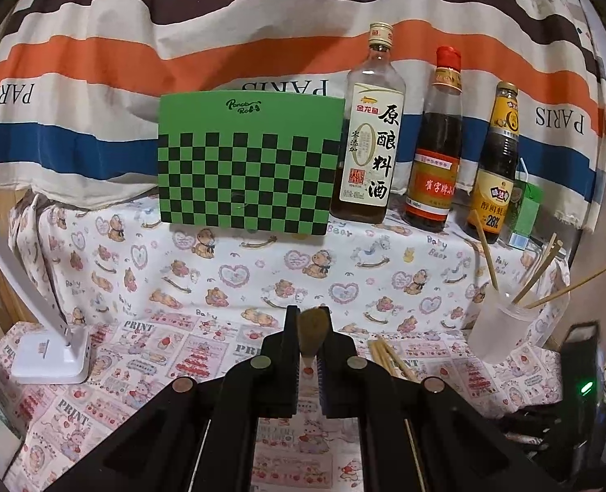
[request] Point to any bottles, then give the depth in inches.
[reply] (367, 139), 10.1 inches
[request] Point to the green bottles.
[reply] No green bottles in view
[request] Does this frame include the green checkered board? Answer yes or no.
[reply] Yes
